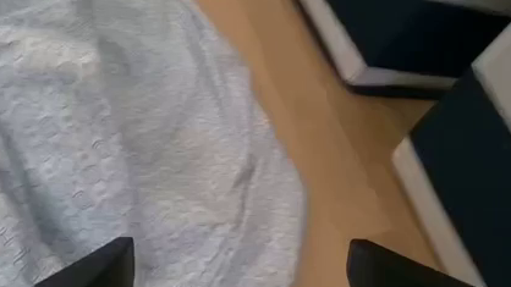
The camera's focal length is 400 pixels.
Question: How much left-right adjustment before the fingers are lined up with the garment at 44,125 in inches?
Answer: Left by 2.8 inches.

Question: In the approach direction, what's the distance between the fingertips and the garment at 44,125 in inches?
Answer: 2.0 inches.

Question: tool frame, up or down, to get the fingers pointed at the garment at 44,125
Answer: Up.

